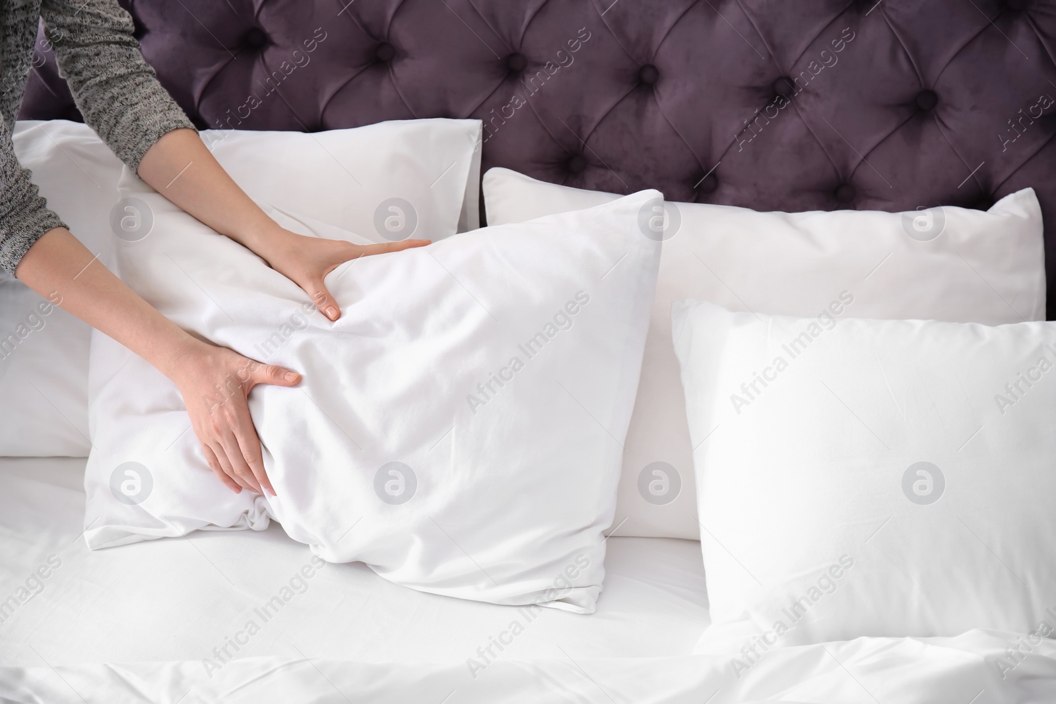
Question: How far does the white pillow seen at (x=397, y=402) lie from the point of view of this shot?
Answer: Its depth is about 95 cm.

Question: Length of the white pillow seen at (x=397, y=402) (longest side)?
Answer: It measures roughly 62 cm.

